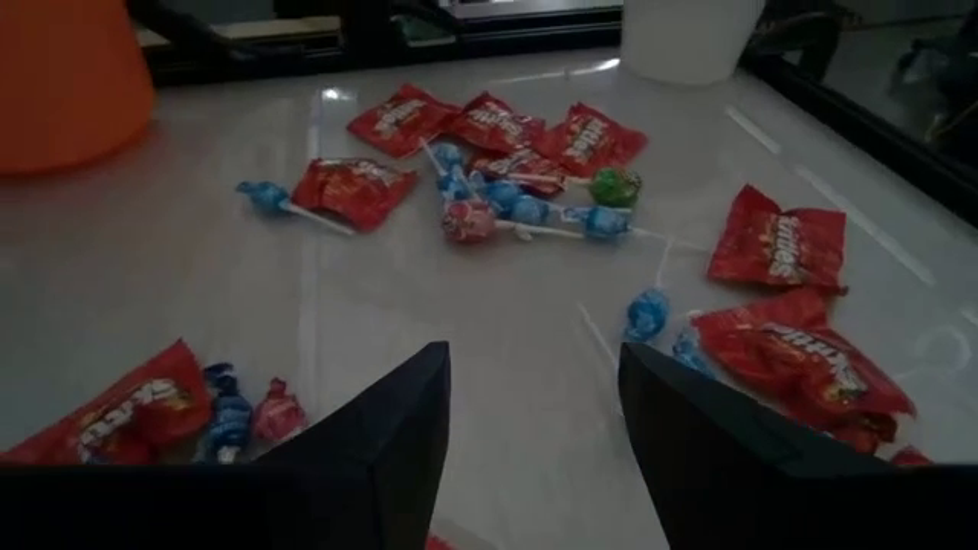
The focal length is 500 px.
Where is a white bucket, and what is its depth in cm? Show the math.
Pixel: (683, 35)
Endpoints: (622, 42), (746, 42)
Size in pixels = 746 − 622 = 124 px
Actual size ≈ 11.1 cm
Depth = focal length × actual size / size in pixels = 500 × 11.1 / 124 = 44.8 cm
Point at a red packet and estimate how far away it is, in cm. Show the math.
Pixel: (783, 246)
Endpoints: (725, 231), (843, 245)
Size in pixels = √((843 − 725)² + (245 − 231)²) = 119 px
Actual size ≈ 7.0 cm
Depth = focal length × actual size / size in pixels = 500 × 7.0 / 119 = 29.4 cm
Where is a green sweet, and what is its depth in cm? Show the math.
Pixel: (616, 184)
Endpoints: (589, 187), (641, 187)
Size in pixels = 641 − 589 = 52 px
Actual size ≈ 3.3 cm
Depth = focal length × actual size / size in pixels = 500 × 3.3 / 52 = 31.7 cm
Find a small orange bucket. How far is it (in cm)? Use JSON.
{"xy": [77, 89], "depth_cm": 33.4}
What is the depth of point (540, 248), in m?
0.307
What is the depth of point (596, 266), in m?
0.297
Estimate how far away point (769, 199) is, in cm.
31.4
